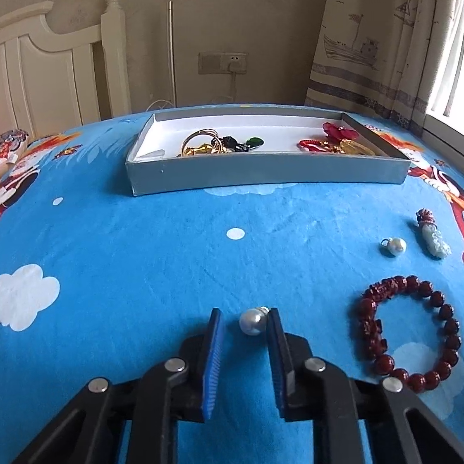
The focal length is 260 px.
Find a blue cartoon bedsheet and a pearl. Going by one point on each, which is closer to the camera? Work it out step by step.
Blue cartoon bedsheet: at (72, 280), depth: about 14.6 cm
Pearl: at (254, 319), depth: about 12.4 cm
Compare the depths: 12.4 < 14.6
Closer: pearl
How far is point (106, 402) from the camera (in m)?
0.058
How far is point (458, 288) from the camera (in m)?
0.151
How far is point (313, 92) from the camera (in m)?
0.649
